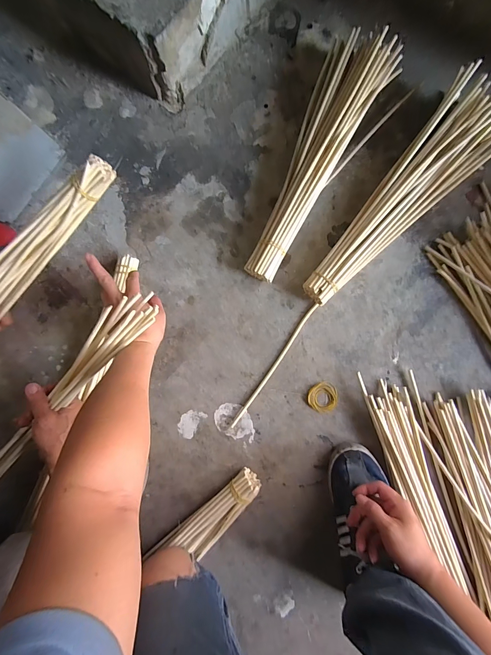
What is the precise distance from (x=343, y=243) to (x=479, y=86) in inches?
13.30

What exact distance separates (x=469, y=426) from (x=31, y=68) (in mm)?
1082

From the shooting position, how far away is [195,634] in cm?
43.3

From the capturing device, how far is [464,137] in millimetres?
529

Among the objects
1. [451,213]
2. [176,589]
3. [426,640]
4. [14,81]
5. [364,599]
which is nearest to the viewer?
[426,640]

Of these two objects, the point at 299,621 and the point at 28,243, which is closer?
the point at 28,243

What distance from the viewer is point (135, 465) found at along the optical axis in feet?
1.026

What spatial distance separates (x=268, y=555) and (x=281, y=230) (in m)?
0.595

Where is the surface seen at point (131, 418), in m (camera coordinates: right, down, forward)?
(-0.121, 0.096, 0.334)

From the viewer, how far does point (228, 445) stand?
0.604 meters

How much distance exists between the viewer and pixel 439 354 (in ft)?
1.916

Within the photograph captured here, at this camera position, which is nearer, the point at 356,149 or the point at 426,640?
the point at 426,640

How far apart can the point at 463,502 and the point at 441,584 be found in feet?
0.624

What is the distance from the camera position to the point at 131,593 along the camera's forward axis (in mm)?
233

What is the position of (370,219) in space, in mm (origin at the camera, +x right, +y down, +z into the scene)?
(216, -187, 547)

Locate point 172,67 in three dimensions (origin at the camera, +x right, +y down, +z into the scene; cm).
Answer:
(-12.6, -45.0, 55.0)

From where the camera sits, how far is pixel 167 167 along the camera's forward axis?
0.617 m

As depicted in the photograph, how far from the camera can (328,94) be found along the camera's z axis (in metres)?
0.553

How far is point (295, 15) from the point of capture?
605 mm

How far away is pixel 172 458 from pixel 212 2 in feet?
2.603

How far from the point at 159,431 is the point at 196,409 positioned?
87 millimetres

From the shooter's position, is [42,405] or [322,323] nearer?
[42,405]

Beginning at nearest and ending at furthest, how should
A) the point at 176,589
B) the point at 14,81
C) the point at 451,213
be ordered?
the point at 176,589, the point at 451,213, the point at 14,81
